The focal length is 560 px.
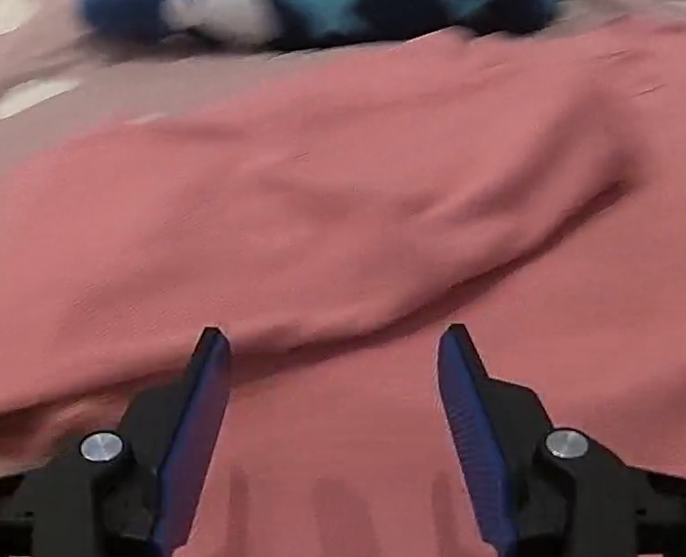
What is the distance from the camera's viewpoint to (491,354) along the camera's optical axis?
0.162 m

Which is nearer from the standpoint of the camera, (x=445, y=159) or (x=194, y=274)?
(x=194, y=274)

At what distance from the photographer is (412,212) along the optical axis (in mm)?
197

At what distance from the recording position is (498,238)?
0.187 metres

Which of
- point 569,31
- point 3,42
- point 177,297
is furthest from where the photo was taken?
point 3,42

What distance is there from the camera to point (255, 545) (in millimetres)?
132

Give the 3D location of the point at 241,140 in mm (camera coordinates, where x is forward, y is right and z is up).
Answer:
(220, -42, 56)

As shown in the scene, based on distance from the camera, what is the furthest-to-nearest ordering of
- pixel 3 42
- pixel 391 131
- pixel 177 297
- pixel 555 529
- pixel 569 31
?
pixel 3 42, pixel 569 31, pixel 391 131, pixel 177 297, pixel 555 529

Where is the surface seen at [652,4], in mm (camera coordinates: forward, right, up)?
(396, 283, 236)

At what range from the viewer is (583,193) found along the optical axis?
19.5 cm

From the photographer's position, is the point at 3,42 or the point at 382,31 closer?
the point at 382,31

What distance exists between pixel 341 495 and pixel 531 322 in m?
0.079

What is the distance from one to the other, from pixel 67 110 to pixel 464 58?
0.261 metres

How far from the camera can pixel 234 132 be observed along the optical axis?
8.80 inches

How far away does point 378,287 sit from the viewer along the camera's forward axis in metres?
0.178

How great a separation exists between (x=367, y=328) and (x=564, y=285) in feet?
0.222

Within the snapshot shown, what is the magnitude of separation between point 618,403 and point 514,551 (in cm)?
9.6

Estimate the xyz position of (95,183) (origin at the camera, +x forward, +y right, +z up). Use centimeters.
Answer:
(20.6, -10.0, 3.6)

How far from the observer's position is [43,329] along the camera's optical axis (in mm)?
156

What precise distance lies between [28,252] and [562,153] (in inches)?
8.31

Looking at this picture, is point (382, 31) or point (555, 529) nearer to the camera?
point (555, 529)

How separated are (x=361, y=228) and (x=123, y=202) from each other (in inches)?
3.59

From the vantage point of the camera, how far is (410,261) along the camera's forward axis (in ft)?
0.604
